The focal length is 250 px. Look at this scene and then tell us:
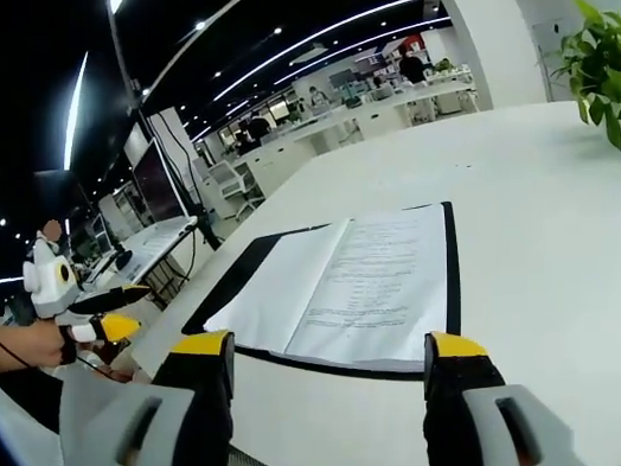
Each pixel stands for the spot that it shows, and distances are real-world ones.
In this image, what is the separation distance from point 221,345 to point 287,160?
108.87 inches

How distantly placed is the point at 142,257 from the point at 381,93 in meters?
4.156

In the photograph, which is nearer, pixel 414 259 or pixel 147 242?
pixel 414 259

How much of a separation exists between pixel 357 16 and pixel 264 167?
12.454 ft

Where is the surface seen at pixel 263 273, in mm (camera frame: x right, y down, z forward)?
(-93, 80, 489)

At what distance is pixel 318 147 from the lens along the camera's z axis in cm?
317.2

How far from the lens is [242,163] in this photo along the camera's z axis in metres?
3.214

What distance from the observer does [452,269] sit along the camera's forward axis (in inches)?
10.88

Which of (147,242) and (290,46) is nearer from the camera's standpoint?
(147,242)

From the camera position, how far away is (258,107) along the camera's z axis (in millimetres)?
5454

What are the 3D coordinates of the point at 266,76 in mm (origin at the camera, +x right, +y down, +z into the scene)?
(-1131, -3791, 5176)

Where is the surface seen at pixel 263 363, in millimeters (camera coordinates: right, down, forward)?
(-63, 171, 294)

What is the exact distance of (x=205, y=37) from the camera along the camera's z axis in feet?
9.092

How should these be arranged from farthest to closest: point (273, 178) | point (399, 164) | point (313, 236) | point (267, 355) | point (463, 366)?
point (273, 178)
point (399, 164)
point (313, 236)
point (267, 355)
point (463, 366)

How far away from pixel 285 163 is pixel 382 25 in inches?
210.20

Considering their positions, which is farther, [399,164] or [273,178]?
[273,178]

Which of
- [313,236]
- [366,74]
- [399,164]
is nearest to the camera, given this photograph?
[313,236]

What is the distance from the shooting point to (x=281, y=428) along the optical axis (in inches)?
7.93

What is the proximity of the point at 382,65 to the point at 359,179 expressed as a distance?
192.27 inches

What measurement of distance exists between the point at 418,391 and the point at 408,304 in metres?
0.104

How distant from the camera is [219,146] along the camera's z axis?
5.367 meters

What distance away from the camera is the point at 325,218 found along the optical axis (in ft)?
1.893

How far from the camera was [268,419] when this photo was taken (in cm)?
21.7
